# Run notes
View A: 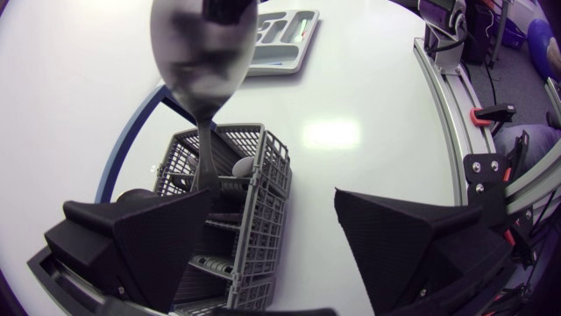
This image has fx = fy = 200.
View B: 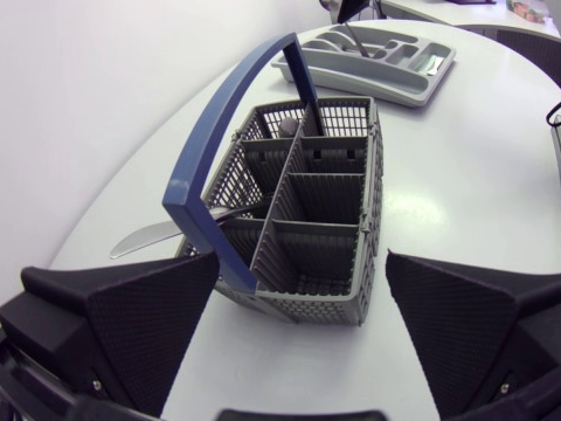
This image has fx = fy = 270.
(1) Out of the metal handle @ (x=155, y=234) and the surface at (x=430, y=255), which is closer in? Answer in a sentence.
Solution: The metal handle @ (x=155, y=234) is the nearer one.
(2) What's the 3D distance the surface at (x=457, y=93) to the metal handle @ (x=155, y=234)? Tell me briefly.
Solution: Looks like 21.2 in.
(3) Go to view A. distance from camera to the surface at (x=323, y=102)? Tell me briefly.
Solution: 13.6 in or so.
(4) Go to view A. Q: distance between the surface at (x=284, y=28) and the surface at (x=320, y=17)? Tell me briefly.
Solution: Around 5.8 in, point to point.
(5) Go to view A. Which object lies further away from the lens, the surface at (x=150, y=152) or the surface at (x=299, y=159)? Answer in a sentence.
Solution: The surface at (x=150, y=152) sits farther back.
